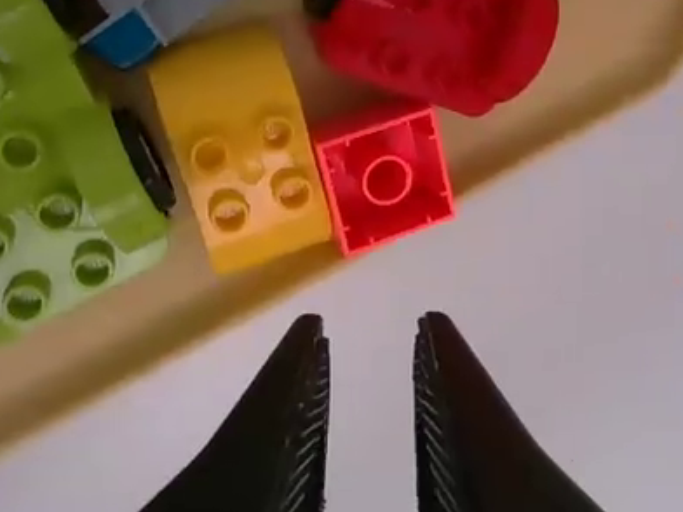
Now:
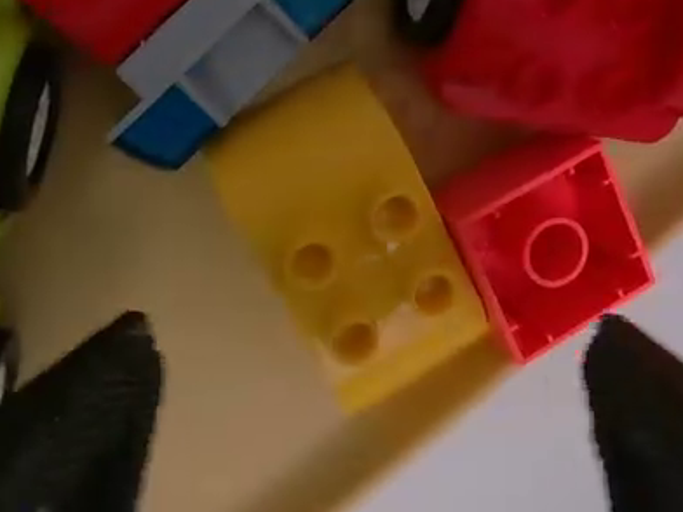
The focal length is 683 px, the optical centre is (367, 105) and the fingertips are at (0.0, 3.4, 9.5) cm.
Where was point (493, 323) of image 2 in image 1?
[334, 223]
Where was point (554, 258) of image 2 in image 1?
[385, 184]
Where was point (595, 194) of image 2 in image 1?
[424, 145]
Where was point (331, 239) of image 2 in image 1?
[227, 143]
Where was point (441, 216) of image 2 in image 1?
[310, 140]
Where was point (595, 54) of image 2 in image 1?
[439, 45]
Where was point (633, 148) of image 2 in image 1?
[462, 119]
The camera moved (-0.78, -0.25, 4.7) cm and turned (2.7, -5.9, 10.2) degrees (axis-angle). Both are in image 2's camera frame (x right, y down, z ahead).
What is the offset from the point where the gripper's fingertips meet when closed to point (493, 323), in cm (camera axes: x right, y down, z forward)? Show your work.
Same point in image 1: (334, 223)
Lens distortion: small
Without the rotation = (334, 223) rotated by (-2.7, 5.9, -10.2) degrees = (429, 254)
Shift in y = 254 − 323 = -69 px
Pixels from centre = 254 − 105 = 149 px
Depth = (focal length × move down − pixels from centre × move ahead) / shift = (683 × (-0.25) − 149 × 4.7) / (-69) = (-170.75 − 700.3) / (-69) = -871.05 / (-69) = 12.6 cm
Right of the camera = (x − centre x) × depth / focal length = (493 − 367) × 12.6 / 683 = 2.3 cm
Down from the camera = (y − centre y) × depth / focal length = (323 − 105) × 12.6 / 683 = 4.0 cm
Offset = (right, down, depth) − fingertips = (2.3, 4.0, 12.6) − (0.0, 3.4, 9.5) = (2.3, 0.6, 3.1) cm
Between the fingers? no
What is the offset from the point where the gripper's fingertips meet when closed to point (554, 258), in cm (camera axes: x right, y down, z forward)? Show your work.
Same point in image 1: (385, 184)
Lens distortion: small
Without the rotation = (385, 184) rotated by (-2.7, 5.9, -10.2) degrees = (473, 207)
Shift in x = 473 − 554 = -81 px
Pixels from centre = 473 − 367 = 106 px
Depth = (focal length × move right − pixels from centre × move ahead) / shift = (683 × (-0.78) − 106 × 4.7) / (-81) = (-532.74 − 498.2) / (-81) = -1030.94 / (-81) = 12.7 cm
Right of the camera = (x − centre x) × depth / focal length = (554 − 367) × 12.7 / 683 = 3.5 cm
Down from the camera = (y − centre y) × depth / focal length = (258 − 105) × 12.7 / 683 = 2.8 cm
Offset = (right, down, depth) − fingertips = (3.5, 2.8, 12.7) − (0.0, 3.4, 9.5) = (3.5, -0.6, 3.2) cm
Between the fingers? no
